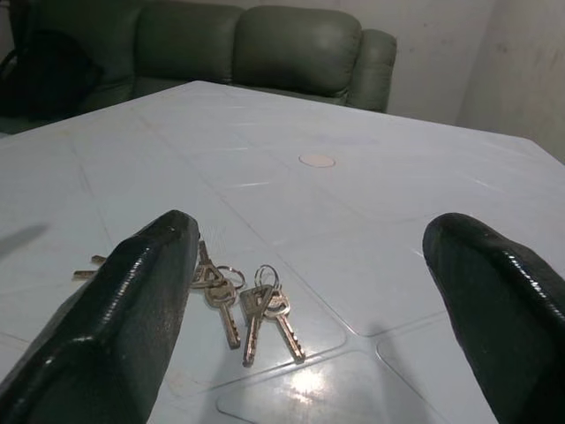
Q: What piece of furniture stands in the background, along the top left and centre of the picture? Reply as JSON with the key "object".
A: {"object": "sofa"}
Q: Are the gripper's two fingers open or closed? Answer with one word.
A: Open
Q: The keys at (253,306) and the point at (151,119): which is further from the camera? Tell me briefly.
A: Looks like the point at (151,119).
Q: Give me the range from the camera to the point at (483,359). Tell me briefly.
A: 7.6 cm or so.
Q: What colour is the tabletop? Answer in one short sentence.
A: The tabletop is white.
